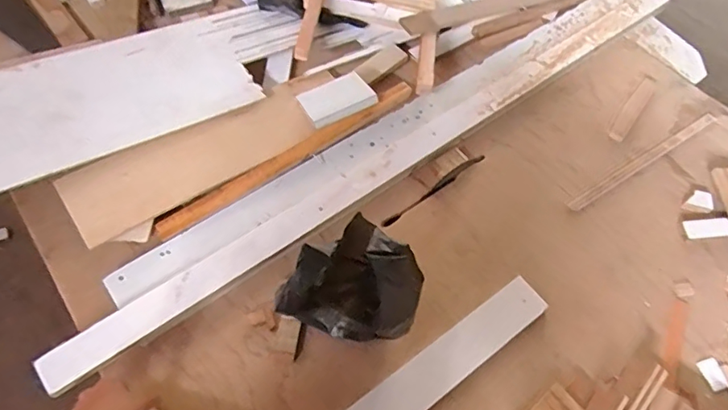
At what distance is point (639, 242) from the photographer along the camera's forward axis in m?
0.849

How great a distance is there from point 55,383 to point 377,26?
0.858 metres

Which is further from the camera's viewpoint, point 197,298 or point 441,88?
point 441,88

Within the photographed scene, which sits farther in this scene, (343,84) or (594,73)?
(594,73)

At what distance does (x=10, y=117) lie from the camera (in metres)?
0.839

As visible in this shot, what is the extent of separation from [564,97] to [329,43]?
49.5cm

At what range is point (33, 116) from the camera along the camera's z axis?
848 millimetres

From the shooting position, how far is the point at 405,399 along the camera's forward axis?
2.299 feet

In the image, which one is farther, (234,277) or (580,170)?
(580,170)

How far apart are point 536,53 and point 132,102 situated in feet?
2.584

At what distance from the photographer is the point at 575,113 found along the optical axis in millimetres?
1010

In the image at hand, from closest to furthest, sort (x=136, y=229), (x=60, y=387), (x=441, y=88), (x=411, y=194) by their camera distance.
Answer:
(x=60, y=387), (x=136, y=229), (x=411, y=194), (x=441, y=88)

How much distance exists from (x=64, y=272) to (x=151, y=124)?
0.881 feet

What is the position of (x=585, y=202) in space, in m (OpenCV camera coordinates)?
(0.392, -0.004, 0.896)

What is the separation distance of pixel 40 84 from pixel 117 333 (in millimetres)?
457

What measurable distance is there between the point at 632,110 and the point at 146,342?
966 mm

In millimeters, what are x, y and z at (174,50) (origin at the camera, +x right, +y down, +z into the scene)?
(-352, -287, 950)

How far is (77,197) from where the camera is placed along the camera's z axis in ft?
2.639

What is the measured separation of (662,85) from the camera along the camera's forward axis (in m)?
1.040

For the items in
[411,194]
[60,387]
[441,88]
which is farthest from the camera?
[441,88]

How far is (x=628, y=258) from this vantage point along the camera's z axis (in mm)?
833

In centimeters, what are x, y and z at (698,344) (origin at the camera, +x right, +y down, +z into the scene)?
(50.9, 21.1, 77.1)

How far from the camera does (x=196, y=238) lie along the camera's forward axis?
31.81 inches
